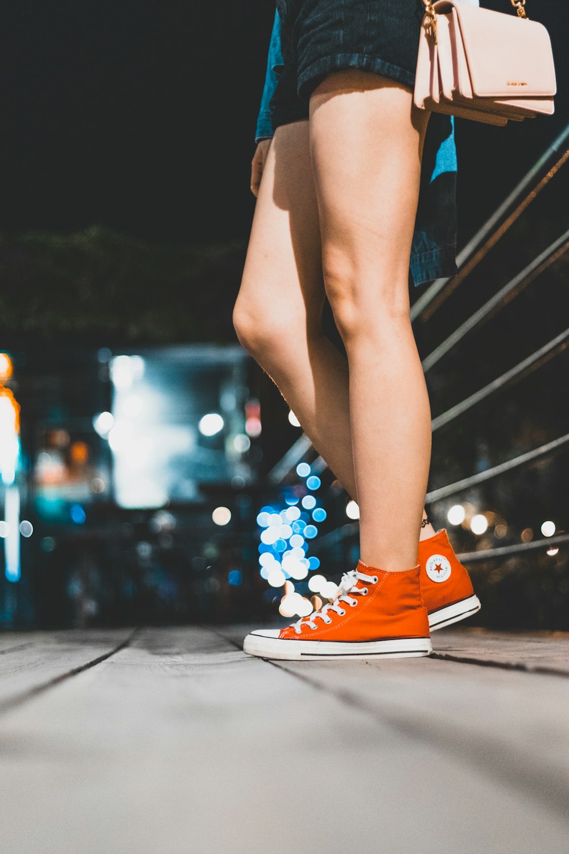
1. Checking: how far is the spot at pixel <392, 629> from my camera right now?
155 cm.
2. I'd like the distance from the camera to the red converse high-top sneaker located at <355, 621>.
155 cm.
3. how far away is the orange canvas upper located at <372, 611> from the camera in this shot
155 cm.
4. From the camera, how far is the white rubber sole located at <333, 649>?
153 cm.
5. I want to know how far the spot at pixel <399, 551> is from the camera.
158 cm.
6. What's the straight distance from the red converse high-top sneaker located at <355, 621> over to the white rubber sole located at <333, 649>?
5 cm.
